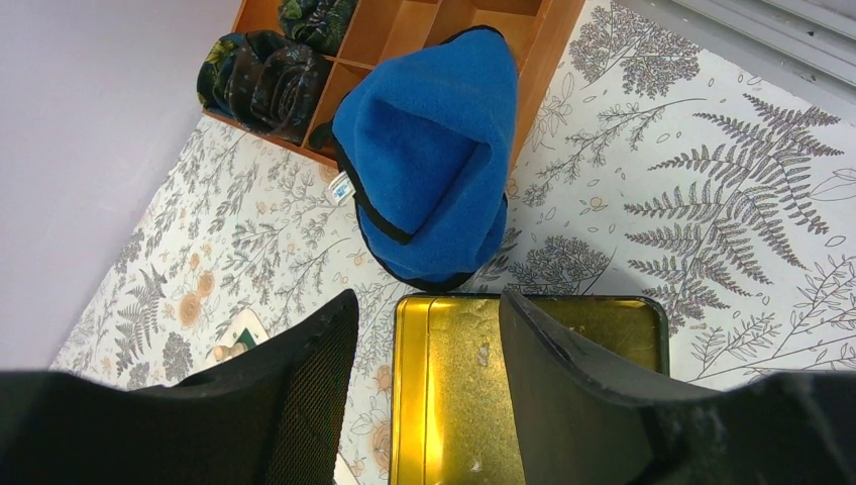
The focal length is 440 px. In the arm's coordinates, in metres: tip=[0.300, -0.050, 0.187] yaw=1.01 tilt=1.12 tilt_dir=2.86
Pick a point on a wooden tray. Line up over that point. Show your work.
Wooden tray: at (397, 25)
Going straight down, the gripper lands at: (561, 311)
Gap right in the image ≈ -0.134 m
Gap up in the image ≈ 0.266 m
Image right, in the arm's axes = (cos(yaw), sin(yaw)) = (cos(1.01), sin(1.01)) = (0.532, 0.847)
Image up, in the arm's axes = (-sin(yaw), cos(yaw)) = (-0.847, 0.532)
Move = gap right × image right + gap up × image up = -0.134 × (0.532, 0.847) + 0.266 × (-0.847, 0.532) = (-0.297, 0.028) m
Goal = tip + move = (0.300, -0.050) + (-0.297, 0.028) = (0.003, -0.022) m
Distance to move = √((-0.297)² + 0.028²) = 0.298 m
Lined up to begin with (within 0.02 m)? 0.298 ≥ 0.02, so no
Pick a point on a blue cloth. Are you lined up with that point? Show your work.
Blue cloth: at (423, 123)
Going straight down, the gripper lands at: (561, 311)
Gap right in the image ≈ -0.055 m
Gap up in the image ≈ 0.113 m
Image right, in the arm's axes = (cos(yaw), sin(yaw)) = (cos(1.01), sin(1.01)) = (0.532, 0.847)
Image up, in the arm's axes = (-sin(yaw), cos(yaw)) = (-0.847, 0.532)
Move = gap right × image right + gap up × image up = -0.055 × (0.532, 0.847) + 0.113 × (-0.847, 0.532) = (-0.125, 0.014) m
Goal = tip + move = (0.300, -0.050) + (-0.125, 0.014) = (0.175, -0.036) m
Distance to move = √((-0.125)² + 0.014²) = 0.126 m
Lined up (within 0.02 m)? 0.126 ≥ 0.02, so no
